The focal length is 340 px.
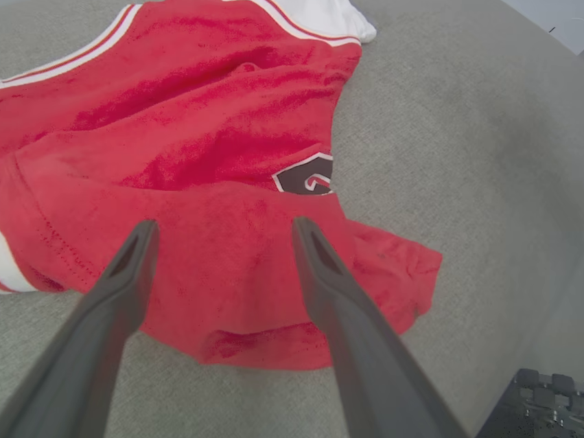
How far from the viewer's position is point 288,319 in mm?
160

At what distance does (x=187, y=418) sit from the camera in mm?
160

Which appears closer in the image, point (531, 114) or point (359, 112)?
point (359, 112)

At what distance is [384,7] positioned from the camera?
0.372m

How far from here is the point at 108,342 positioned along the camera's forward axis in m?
0.065

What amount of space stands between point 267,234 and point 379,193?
116 millimetres

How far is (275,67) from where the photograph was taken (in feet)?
0.771

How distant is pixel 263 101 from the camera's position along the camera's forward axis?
216 millimetres

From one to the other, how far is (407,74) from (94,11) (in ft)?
0.961

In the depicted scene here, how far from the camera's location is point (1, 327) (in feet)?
0.480

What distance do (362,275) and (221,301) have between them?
76 mm

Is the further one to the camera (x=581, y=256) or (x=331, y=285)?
(x=581, y=256)

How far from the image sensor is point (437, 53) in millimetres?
353

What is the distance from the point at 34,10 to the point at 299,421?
0.387 m

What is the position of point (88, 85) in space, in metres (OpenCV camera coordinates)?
(-0.147, -0.098, 0.221)

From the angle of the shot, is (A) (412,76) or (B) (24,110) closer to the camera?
(B) (24,110)

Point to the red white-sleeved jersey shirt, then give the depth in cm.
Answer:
(187,125), 19.5 cm

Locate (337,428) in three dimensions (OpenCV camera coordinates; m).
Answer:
(0.023, 0.110, 0.184)
